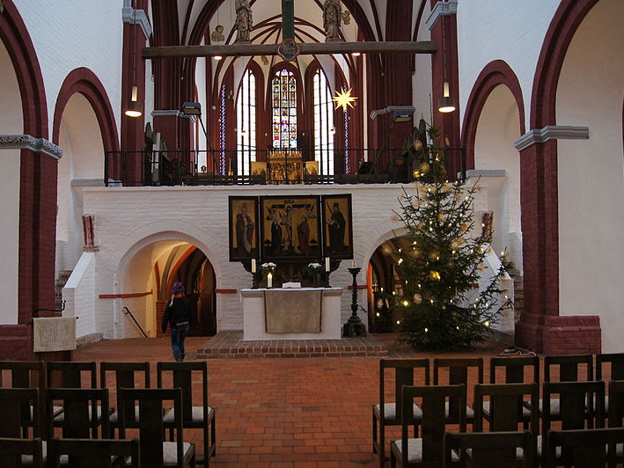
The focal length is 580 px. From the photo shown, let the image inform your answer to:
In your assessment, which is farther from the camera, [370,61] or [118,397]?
[370,61]

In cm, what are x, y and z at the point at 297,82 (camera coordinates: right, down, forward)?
(-86, -926, 3552)

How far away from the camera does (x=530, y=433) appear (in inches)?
108

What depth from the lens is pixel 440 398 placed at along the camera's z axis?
365 cm

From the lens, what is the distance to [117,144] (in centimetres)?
1502

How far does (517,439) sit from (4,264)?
9509mm

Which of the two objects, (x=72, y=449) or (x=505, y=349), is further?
(x=505, y=349)

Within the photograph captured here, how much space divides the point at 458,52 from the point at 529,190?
5.90m

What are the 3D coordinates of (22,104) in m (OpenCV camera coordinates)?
(-5.03, -2.26, 10.01)

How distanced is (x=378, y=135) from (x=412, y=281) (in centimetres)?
1288

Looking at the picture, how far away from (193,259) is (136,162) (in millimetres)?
6345

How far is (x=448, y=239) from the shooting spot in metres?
10.6

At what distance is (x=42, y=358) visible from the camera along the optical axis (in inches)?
294

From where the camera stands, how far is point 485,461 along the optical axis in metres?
2.87

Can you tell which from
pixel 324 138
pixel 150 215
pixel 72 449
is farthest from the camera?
pixel 324 138

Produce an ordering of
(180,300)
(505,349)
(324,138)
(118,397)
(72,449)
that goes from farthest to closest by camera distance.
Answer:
(324,138), (505,349), (180,300), (118,397), (72,449)

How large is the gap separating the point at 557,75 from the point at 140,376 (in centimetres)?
833

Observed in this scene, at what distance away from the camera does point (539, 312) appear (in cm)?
1026

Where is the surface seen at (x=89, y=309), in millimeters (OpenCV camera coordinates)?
(-4902, 1656, 12709)

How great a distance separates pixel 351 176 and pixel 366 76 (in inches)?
331

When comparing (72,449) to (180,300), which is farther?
(180,300)

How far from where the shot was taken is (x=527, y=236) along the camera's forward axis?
35.2ft

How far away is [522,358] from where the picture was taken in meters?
4.65
